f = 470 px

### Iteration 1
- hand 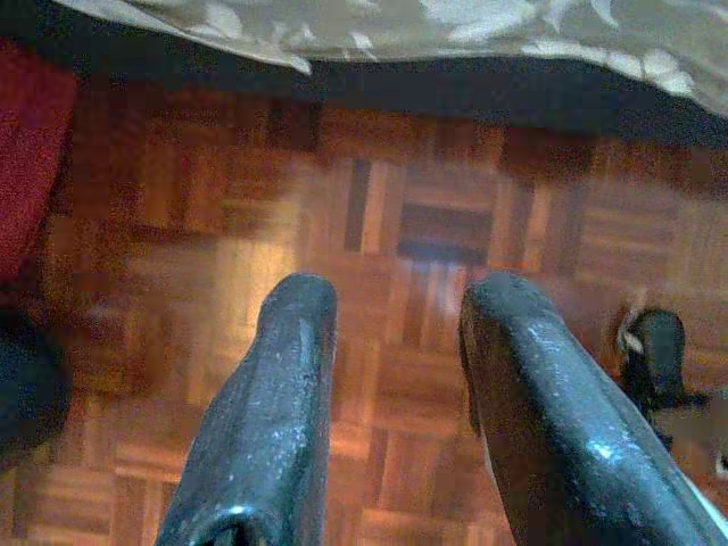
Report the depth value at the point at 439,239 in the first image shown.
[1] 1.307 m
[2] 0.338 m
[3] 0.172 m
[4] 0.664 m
[4] 0.664 m
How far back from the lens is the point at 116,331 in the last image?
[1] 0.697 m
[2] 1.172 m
[1] 0.697 m

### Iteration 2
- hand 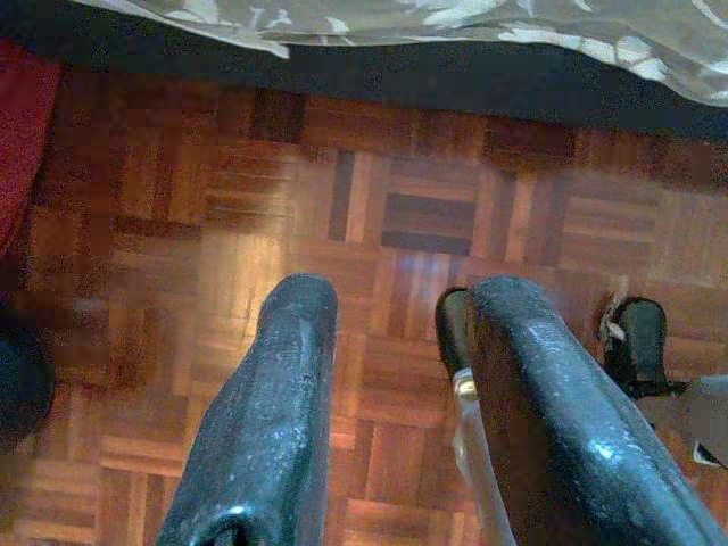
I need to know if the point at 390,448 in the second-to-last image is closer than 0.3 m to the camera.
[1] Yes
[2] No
[2] No
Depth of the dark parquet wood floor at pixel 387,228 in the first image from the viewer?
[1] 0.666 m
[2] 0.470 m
[1] 0.666 m
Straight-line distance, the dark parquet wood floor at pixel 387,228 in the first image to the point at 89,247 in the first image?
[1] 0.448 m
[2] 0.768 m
[1] 0.448 m
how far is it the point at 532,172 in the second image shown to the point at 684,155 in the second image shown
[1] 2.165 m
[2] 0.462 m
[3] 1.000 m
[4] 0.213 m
[4] 0.213 m
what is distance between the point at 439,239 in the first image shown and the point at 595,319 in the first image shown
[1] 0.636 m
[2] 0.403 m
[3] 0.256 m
[3] 0.256 m
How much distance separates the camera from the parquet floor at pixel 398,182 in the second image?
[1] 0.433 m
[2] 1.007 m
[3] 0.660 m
[3] 0.660 m
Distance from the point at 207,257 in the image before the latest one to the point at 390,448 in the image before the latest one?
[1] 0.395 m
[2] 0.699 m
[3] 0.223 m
[1] 0.395 m
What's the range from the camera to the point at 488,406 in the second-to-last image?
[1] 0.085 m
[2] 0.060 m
[1] 0.085 m
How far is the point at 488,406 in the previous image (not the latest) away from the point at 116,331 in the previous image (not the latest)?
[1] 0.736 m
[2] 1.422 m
[1] 0.736 m
